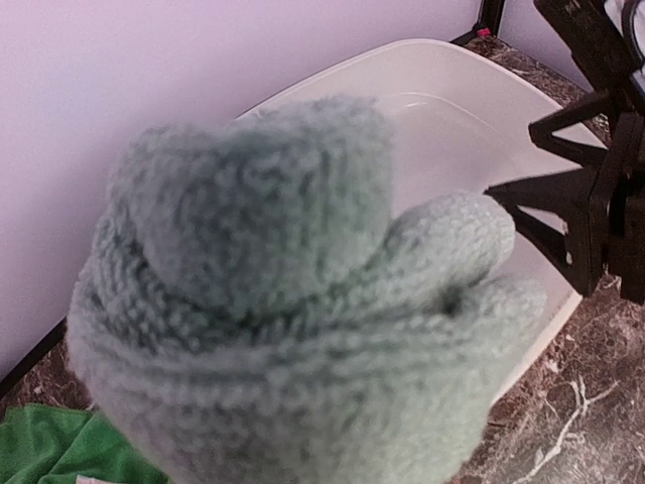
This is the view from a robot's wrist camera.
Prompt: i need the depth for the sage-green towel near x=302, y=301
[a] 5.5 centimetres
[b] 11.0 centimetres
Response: a

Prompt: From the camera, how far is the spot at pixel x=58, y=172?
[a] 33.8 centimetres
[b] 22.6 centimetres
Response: b

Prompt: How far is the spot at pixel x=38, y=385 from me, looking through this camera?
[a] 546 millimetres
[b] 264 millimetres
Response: b

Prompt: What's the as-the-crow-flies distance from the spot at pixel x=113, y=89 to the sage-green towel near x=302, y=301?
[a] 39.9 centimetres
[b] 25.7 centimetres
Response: b

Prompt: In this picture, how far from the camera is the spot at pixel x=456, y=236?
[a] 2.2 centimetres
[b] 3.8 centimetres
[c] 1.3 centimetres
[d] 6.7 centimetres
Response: d

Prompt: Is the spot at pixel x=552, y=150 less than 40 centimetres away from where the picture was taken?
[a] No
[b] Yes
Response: b

